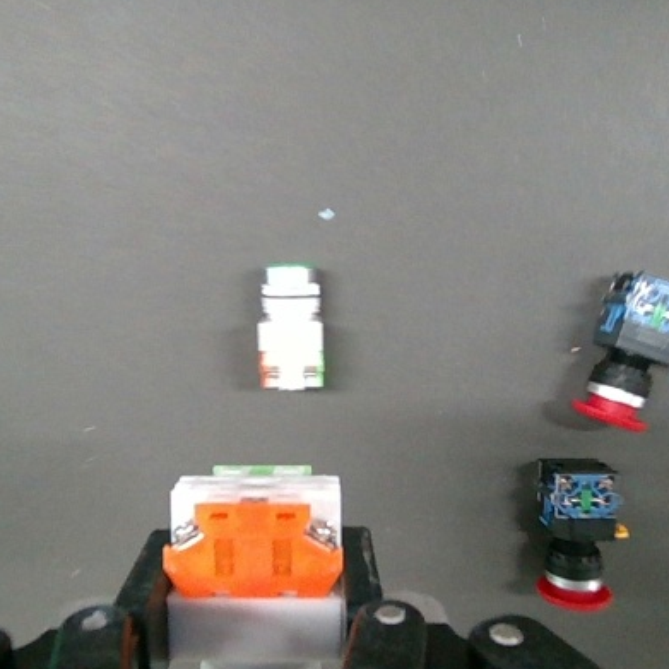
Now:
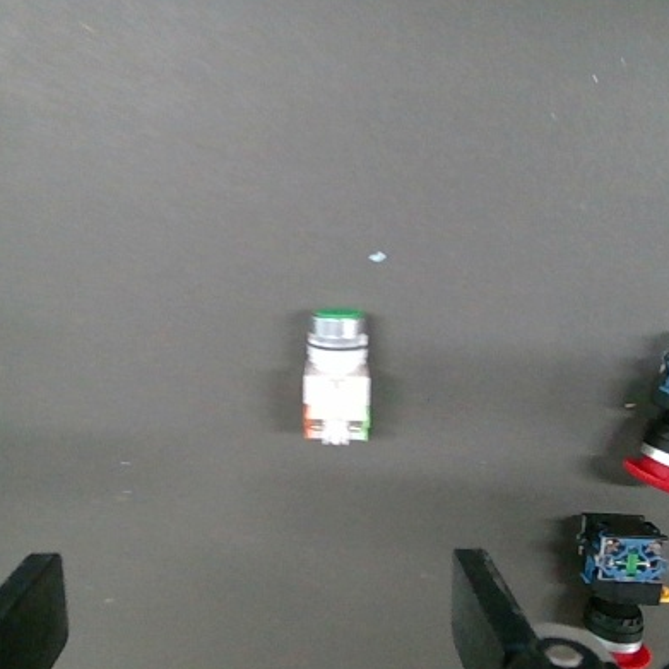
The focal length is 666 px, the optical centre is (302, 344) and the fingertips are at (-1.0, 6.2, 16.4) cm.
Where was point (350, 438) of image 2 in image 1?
[306, 384]
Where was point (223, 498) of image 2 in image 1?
[186, 458]
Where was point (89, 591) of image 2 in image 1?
[56, 564]
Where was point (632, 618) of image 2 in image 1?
[590, 555]
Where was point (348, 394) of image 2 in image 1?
[302, 338]
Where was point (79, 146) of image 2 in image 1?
[38, 119]
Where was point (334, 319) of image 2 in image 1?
[286, 267]
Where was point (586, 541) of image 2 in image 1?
[542, 485]
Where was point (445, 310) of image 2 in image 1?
[394, 263]
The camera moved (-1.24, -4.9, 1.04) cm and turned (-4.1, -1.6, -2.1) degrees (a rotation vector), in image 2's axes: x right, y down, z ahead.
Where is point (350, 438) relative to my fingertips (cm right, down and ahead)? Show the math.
Same point in image 1: (306, 384)
Lens distortion: small
Corrected for the turn = (306, 384) rotated by (4.1, 1.6, 2.1) degrees = (324, 337)
Parallax in y = 337 − 438 = -101 px
Pixels from centre = 337 − 344 = -7 px
Depth = (focal length × move down − pixels from centre × move ahead) ÷ parallax = (666 × (-4.9) − (-7) × 1.04) ÷ (-101) = (-3263.4 − (-7.28)) ÷ (-101) = -3256.12 ÷ (-101) = 32.2 cm
Right of the camera = (x − centre x) × depth ÷ focal length = (350 − 302) × 32.2 ÷ 666 = 2.3 cm
Down from the camera = (y − centre y) × depth ÷ focal length = (438 − 344) × 32.2 ÷ 666 = 4.5 cm
Offset = (right, down, depth) − fingertips = (2.3, 4.5, 32.2) − (-1.0, 6.2, 16.4) = (3.3, -1.7, 15.8) cm
Would the fingertips close on that exact spot? no
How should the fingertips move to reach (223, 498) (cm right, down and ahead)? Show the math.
Same point in image 1: (186, 458)
Lens distortion: small
Corrected for the turn = (186, 458) rotated by (4.1, 1.6, 2.1) degrees = (203, 405)
Parallax in y = 405 − 498 = -93 px
Pixels from centre = 405 − 344 = 61 px
Depth = (focal length × move down − pixels from centre × move ahead) ÷ parallax = (666 × (-4.9) − 61 × 1.04) ÷ (-93) = (-3263.4 − 63.44) ÷ (-93) = -3326.84 ÷ (-93) = 35.8 cm
Right of the camera = (x − centre x) × depth ÷ focal length = (223 − 302) × 35.8 ÷ 666 = -4.2 cm
Down from the camera = (y − centre y) × depth ÷ focal length = (498 − 344) × 35.8 ÷ 666 = 8.3 cm
Offset = (right, down, depth) − fingertips = (-4.2, 8.3, 35.8) − (-1.0, 6.2, 16.4) = (-3.2, 2.1, 19.4) cm
Would the fingertips close on that exact spot? no
